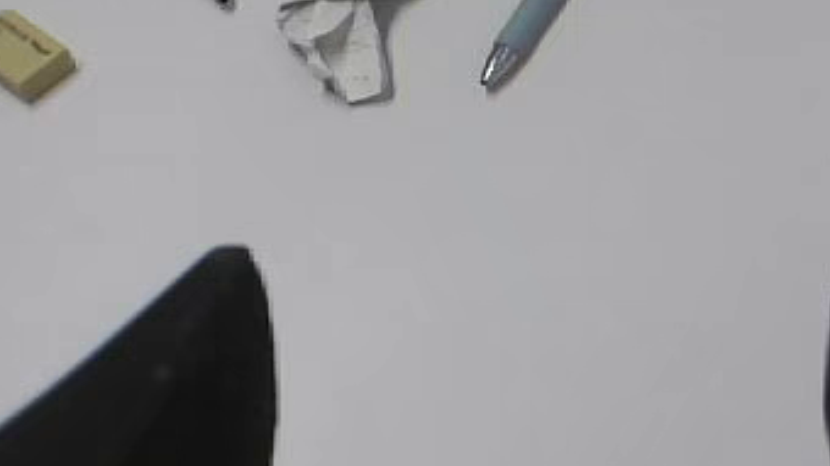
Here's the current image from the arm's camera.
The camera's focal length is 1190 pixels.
To nudge the eraser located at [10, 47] with the gripper, which way should the gripper head, right or left, from the camera's view?
left
Facing the lens head-on, would the eraser be off to your left or right?
right
